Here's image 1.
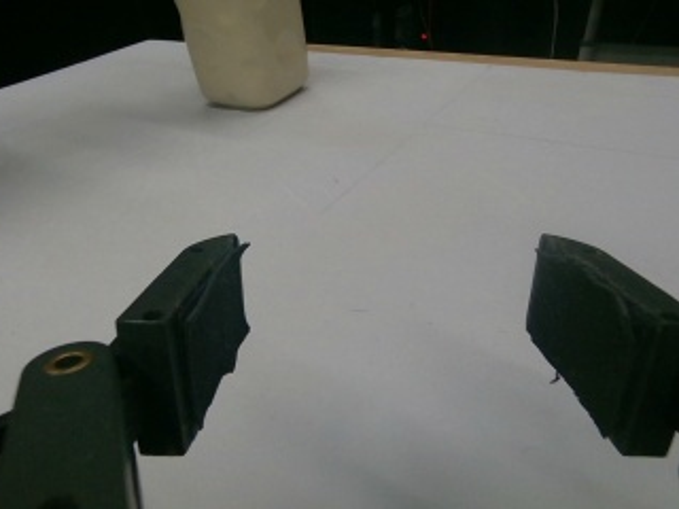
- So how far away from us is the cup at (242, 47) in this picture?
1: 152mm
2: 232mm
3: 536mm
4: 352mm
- 4
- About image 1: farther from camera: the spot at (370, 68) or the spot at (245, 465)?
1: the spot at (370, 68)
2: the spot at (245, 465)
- 1
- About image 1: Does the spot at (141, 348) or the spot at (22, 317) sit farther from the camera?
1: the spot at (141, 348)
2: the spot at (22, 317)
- 2
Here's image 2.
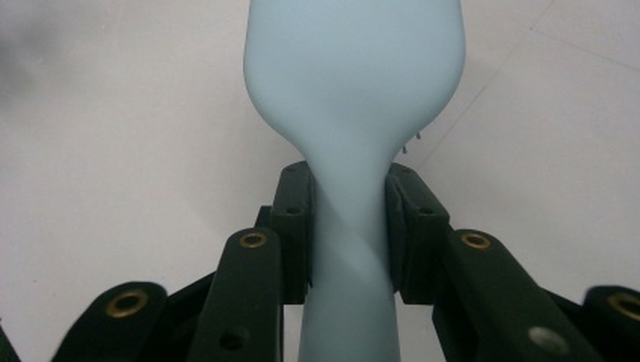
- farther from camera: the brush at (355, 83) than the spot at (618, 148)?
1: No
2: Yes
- 1
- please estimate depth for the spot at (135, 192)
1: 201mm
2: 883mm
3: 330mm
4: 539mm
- 1
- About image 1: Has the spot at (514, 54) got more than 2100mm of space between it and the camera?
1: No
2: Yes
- 1
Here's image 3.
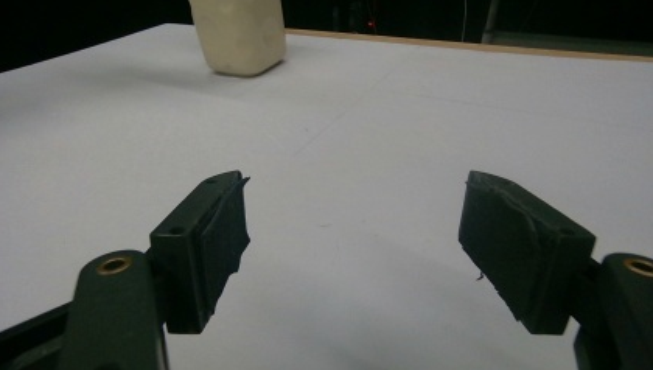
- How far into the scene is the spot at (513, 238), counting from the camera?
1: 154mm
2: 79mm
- 2
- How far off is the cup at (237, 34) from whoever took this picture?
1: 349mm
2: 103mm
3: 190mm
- 1
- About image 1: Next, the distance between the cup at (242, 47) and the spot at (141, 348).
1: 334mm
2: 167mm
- 1
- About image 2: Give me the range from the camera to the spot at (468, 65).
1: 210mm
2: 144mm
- 1
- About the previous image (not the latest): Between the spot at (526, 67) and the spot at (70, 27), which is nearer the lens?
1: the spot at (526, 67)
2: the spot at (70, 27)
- 1
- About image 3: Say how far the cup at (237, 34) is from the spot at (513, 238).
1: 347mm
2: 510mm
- 1
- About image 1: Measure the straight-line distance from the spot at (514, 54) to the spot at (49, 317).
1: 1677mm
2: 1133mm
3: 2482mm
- 1
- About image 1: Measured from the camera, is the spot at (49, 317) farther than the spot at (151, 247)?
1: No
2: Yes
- 1
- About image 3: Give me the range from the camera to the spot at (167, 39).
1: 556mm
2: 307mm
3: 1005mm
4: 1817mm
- 1
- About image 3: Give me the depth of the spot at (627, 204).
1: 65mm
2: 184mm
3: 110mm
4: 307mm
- 2
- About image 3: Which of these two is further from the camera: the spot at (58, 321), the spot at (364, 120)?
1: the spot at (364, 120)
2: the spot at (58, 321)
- 1
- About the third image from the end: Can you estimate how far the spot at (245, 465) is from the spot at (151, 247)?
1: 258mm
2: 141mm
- 2
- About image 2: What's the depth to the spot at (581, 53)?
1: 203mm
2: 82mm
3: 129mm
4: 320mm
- 1
